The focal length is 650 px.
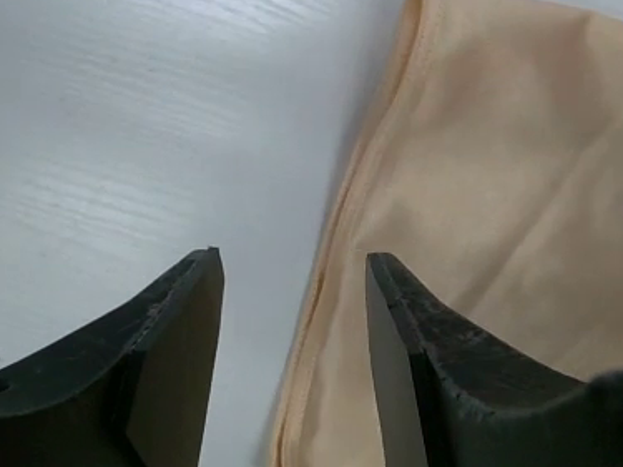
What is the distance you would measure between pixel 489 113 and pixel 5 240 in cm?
21.0

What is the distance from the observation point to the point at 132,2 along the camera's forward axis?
0.824 ft

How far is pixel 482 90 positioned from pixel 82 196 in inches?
6.78

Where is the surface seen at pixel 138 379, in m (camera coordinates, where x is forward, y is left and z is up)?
(0.082, 0.021, -0.018)

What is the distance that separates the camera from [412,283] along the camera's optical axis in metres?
0.120

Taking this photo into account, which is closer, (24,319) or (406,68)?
(406,68)

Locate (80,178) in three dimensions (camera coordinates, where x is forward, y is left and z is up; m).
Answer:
(0.270, 0.096, 0.023)

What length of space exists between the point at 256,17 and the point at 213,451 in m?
0.194

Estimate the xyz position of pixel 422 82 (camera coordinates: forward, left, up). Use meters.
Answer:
(0.262, -0.045, 0.062)

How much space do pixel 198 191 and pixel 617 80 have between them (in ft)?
0.593

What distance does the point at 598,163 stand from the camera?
0.273 metres

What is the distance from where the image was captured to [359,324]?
0.290 m

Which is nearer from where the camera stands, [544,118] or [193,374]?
[193,374]

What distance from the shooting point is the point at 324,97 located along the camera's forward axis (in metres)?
0.264

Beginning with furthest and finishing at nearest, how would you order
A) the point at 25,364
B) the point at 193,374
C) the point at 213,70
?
the point at 213,70 → the point at 193,374 → the point at 25,364

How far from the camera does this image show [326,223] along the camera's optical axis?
27.9 centimetres

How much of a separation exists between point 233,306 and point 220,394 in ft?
0.140

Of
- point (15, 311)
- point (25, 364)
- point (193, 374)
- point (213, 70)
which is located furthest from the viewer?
point (15, 311)

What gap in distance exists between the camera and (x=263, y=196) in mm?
274

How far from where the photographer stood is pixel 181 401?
107 millimetres

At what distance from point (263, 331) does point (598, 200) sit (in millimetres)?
156

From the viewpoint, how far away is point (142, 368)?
0.084 m

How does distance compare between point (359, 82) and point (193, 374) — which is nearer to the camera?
point (193, 374)
